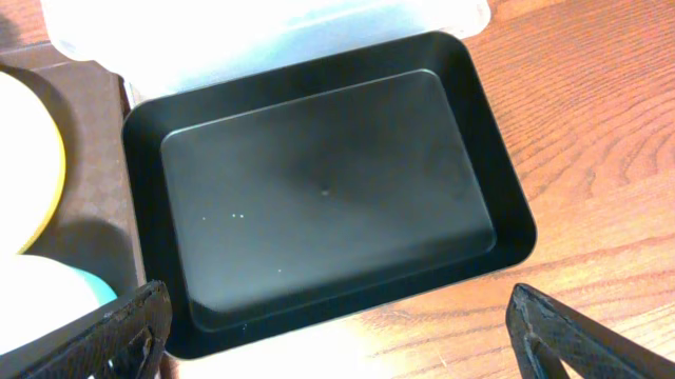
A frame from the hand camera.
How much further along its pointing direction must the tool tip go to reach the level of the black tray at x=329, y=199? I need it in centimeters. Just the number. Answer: 18.0
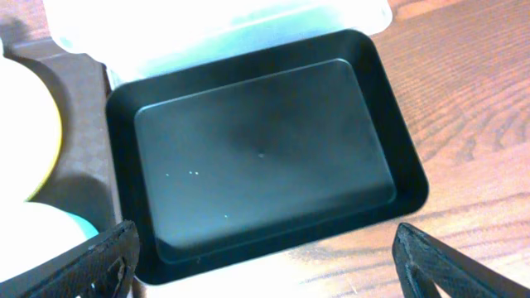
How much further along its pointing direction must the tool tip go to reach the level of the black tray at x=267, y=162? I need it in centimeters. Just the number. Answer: 17.8
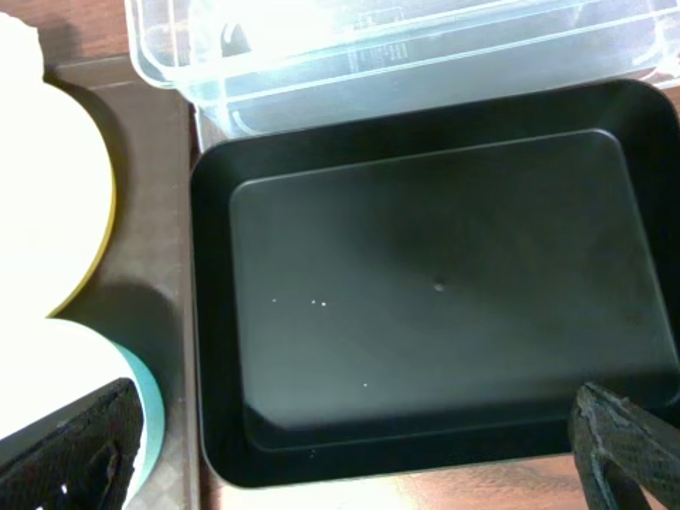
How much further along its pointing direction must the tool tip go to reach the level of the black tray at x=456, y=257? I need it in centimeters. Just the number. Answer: 18.0
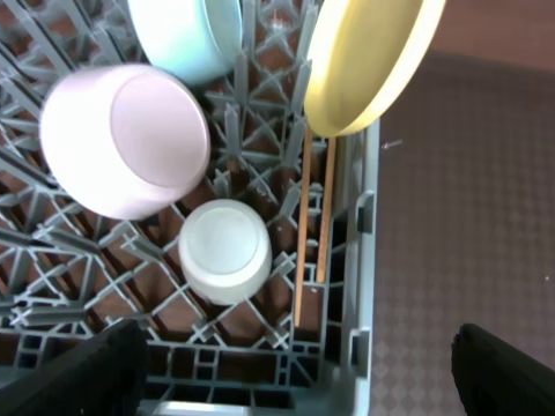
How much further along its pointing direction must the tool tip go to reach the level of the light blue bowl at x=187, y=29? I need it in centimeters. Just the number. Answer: 23.2
